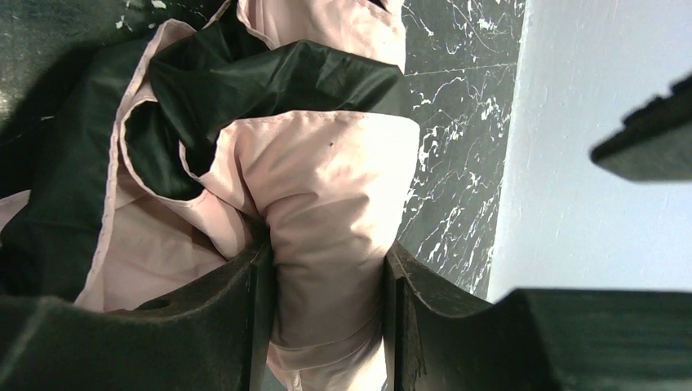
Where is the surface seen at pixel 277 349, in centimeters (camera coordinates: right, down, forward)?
(-2.4, 5.3, 12.4)

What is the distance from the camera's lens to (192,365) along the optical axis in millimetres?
62

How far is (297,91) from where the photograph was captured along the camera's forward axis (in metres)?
0.097

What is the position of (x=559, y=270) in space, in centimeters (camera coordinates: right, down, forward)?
(39.5, 13.2, 65.2)

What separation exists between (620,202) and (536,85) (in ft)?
0.762

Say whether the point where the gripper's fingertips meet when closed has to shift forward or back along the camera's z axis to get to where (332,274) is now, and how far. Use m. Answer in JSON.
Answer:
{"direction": "back", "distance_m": 0.038}

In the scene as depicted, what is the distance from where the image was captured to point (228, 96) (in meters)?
0.092

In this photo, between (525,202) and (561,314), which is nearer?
(561,314)

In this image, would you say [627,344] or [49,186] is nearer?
[627,344]

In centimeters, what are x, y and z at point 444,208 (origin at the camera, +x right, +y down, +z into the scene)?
(10.2, 1.0, 36.8)

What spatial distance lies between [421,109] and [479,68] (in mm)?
159

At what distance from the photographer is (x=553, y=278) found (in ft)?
2.170

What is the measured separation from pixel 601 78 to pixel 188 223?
63.6 centimetres

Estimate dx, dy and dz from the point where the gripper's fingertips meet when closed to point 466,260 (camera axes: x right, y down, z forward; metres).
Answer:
(0.177, 0.069, 0.349)

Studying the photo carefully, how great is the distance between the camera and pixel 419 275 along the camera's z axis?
95 mm

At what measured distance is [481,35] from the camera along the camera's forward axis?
37.0cm

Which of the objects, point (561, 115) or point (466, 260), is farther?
point (561, 115)

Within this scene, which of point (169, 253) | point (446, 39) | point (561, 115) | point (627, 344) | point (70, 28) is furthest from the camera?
point (561, 115)

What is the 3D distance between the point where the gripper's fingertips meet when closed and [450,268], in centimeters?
31.9

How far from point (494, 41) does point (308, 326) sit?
0.423 meters

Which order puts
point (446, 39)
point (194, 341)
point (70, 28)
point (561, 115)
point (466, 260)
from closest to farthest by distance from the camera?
point (194, 341) → point (70, 28) → point (446, 39) → point (466, 260) → point (561, 115)

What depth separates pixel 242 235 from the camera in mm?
113

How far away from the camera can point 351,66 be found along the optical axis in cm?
9.8

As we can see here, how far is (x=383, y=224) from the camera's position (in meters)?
0.112

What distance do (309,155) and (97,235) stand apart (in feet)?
0.184

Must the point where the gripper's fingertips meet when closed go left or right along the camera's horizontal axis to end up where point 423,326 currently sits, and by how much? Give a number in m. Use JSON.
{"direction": "right", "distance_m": 0.023}

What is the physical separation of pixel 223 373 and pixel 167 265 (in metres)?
0.045
